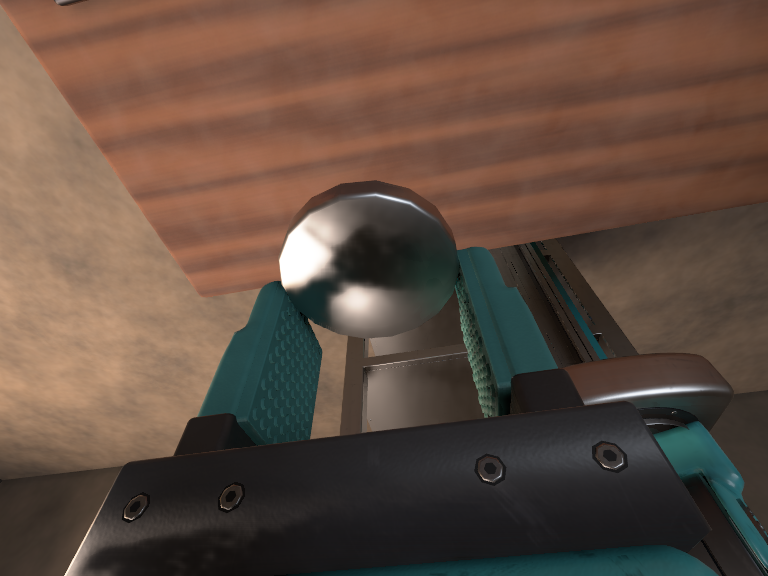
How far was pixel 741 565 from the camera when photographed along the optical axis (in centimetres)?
24.9

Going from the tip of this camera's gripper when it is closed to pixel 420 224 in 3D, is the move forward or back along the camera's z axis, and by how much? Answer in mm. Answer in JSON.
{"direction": "back", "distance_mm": 31}

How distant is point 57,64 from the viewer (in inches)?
13.36

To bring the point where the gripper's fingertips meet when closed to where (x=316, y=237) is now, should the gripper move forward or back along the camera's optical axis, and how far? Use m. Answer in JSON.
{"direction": "back", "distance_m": 0.030}

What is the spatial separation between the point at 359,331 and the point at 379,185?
0.164 ft

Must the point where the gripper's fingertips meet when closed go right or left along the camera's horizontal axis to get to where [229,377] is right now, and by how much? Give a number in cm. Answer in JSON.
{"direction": "left", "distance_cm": 3.8}

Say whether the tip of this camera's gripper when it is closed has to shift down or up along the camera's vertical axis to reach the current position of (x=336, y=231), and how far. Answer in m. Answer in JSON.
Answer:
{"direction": "up", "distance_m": 0.022}

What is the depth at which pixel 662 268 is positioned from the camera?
140.2cm

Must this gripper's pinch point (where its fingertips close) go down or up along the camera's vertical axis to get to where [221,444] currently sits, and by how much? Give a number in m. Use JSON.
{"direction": "down", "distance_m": 0.026}

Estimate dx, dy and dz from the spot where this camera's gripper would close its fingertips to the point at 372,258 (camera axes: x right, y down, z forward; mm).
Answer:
(-2, -15, -28)

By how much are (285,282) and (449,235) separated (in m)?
0.052

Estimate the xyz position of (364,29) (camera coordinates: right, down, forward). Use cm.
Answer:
(-1.7, -23.0, 32.6)

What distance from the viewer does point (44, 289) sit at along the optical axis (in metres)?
1.423

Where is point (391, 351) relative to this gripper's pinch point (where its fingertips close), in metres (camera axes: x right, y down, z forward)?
(0.023, 0.183, 0.959)

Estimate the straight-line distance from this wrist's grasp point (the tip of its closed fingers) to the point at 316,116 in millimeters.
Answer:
307

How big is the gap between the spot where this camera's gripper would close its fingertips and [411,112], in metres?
0.303

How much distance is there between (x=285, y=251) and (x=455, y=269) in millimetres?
51

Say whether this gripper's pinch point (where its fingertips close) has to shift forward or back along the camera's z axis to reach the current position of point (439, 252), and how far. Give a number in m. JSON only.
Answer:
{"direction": "back", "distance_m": 0.026}

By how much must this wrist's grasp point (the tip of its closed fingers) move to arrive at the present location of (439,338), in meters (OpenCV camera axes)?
(0.161, 0.139, 0.926)

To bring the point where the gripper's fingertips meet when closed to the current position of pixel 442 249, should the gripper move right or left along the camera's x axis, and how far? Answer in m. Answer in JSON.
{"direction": "right", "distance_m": 0.018}
